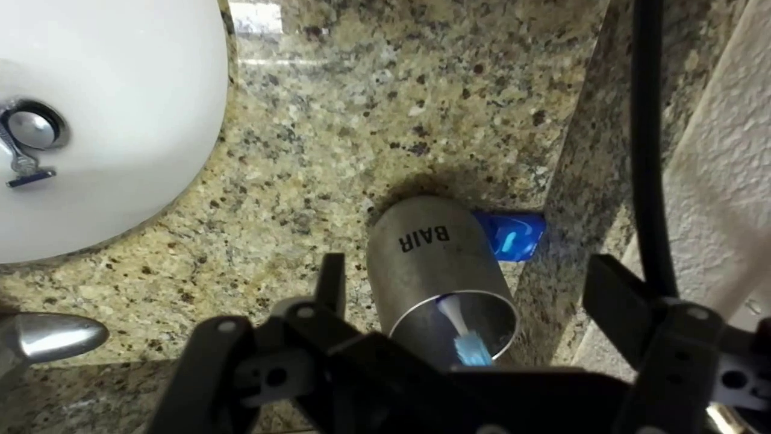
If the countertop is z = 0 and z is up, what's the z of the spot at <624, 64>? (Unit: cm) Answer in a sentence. It's 3.2 centimetres up.
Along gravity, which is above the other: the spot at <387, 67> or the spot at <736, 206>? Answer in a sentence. It's the spot at <736, 206>.
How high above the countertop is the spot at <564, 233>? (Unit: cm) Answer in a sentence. It's 3.5 centimetres up.
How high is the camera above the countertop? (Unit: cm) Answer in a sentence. It's 26.7 centimetres up.
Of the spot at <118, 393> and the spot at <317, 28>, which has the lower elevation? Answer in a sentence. The spot at <317, 28> is lower.
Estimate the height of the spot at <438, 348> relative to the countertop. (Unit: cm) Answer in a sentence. It's 10.1 centimetres up.
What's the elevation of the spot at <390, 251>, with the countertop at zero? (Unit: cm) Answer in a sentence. It's 5.9 centimetres up.
